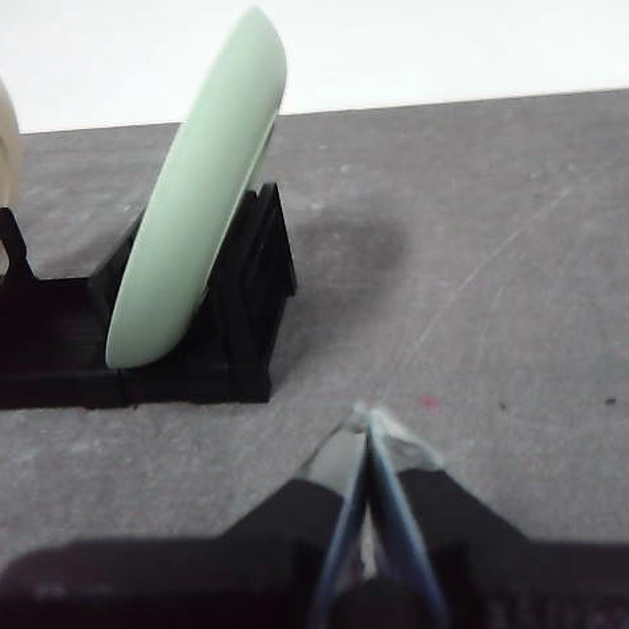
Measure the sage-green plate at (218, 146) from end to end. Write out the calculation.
True span ≈ 17.3 cm
Endpoints: (126, 368), (269, 22)
Span in the image = √((269 − 126)² + (368 − 22)²) = 374 px
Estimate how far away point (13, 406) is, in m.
0.334
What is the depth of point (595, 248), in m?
0.412
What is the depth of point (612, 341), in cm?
33.2
